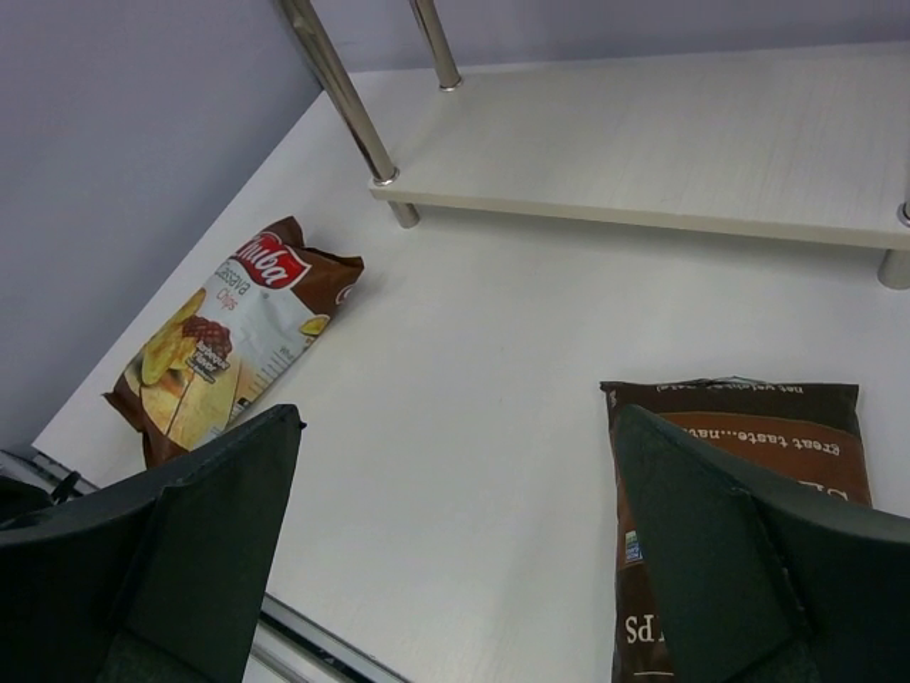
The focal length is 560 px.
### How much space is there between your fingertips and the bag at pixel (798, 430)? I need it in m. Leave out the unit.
0.29

